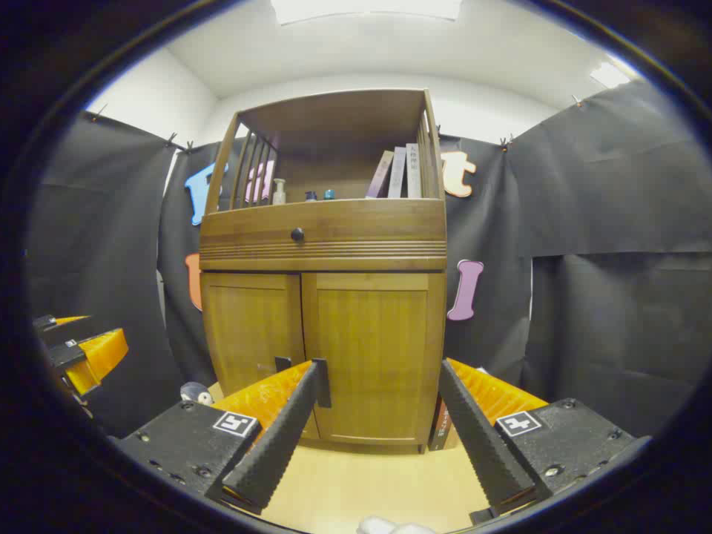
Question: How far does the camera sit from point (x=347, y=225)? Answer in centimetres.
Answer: 43.9 cm.

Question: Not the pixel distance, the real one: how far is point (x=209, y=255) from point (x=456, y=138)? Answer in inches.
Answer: 49.6 in.

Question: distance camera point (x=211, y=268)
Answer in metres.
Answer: 0.473 m.

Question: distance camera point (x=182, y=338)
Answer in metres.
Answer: 0.860 m.

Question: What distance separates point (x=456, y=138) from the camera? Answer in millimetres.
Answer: 1008 mm.

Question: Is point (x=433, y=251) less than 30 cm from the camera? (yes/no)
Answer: No.

